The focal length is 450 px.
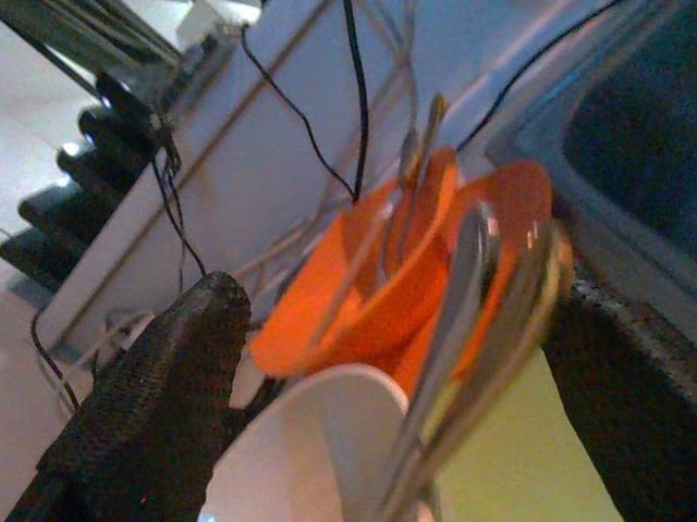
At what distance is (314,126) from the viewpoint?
1.450ft

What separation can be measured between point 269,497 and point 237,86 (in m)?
0.373

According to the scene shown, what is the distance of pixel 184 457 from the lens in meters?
0.069

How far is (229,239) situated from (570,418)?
1.563 feet

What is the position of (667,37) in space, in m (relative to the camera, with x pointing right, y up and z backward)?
(0.235, 0.166, -0.326)

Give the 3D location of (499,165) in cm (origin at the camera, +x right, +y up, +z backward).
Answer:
(12.0, 7.7, -35.9)

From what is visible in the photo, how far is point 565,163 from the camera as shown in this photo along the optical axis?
28.9 cm

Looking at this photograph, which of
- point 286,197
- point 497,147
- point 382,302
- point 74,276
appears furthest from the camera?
point 74,276

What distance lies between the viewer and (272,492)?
0.618ft

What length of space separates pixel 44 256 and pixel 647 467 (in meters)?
0.722

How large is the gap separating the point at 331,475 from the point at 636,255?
0.530 ft

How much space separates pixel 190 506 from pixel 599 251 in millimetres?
203

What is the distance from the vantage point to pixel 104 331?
2.029 feet

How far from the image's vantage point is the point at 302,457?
0.619ft

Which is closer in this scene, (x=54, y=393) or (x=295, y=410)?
(x=295, y=410)

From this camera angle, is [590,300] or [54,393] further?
[54,393]

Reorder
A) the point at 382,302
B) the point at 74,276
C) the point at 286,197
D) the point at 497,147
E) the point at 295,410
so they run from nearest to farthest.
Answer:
1. the point at 295,410
2. the point at 382,302
3. the point at 497,147
4. the point at 286,197
5. the point at 74,276

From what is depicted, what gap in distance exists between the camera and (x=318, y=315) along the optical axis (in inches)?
13.06

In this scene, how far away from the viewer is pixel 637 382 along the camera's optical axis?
66 mm

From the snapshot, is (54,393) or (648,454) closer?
(648,454)

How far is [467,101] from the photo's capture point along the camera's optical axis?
436mm

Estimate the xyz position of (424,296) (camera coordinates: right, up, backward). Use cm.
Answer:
(4.2, -2.1, -25.7)

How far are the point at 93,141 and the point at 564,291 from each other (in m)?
0.604
